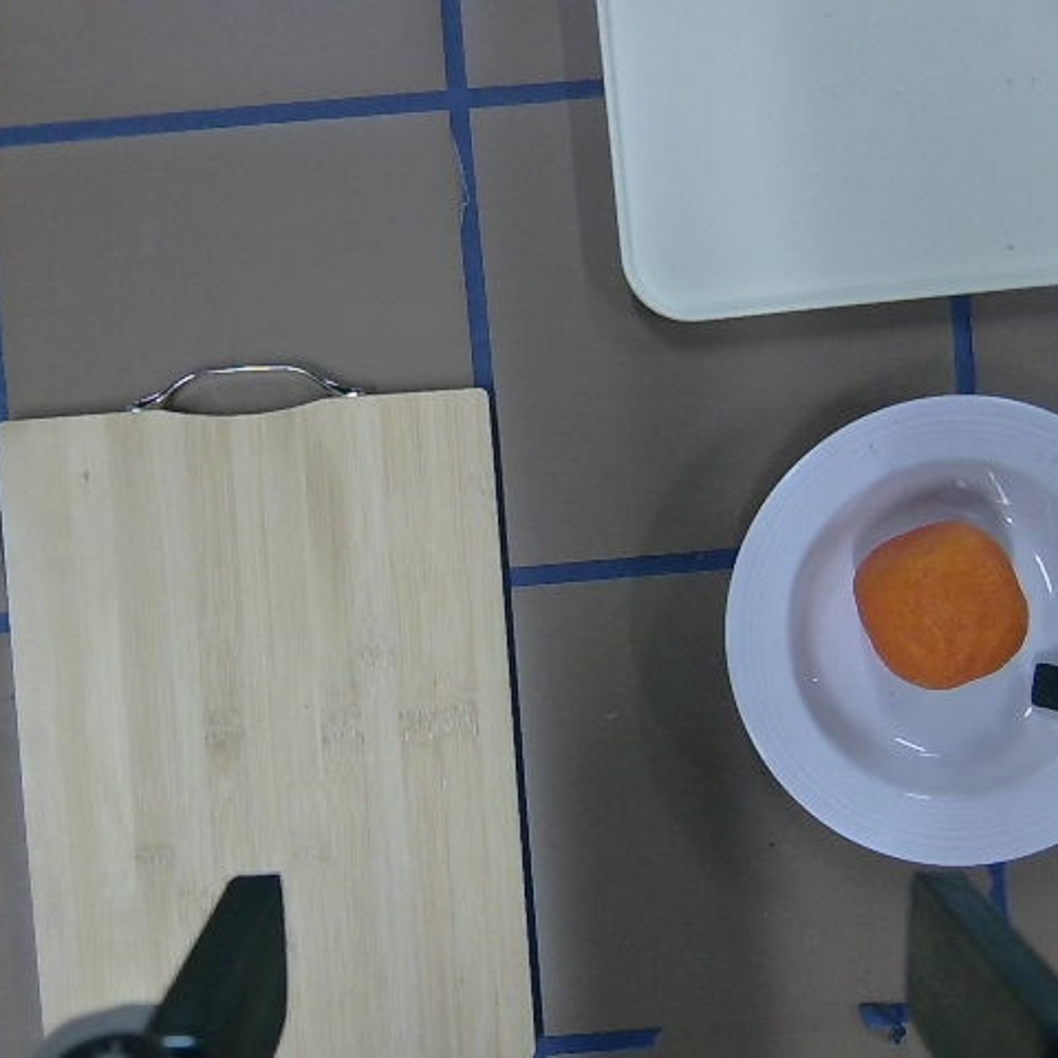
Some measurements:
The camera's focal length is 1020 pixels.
From the plate seen at (x=959, y=776), how far is the orange seen at (x=940, y=600)?
Options: 3 centimetres | 21 centimetres | 11 centimetres | 5 centimetres
=> 11 centimetres
How far off is the orange seen at (x=940, y=600) from whoever took this picture?
Options: 21 centimetres | 45 centimetres
=> 45 centimetres
From this photo, how wide is the orange seen at (x=940, y=600)?
Options: 7 centimetres | 3 centimetres
=> 7 centimetres
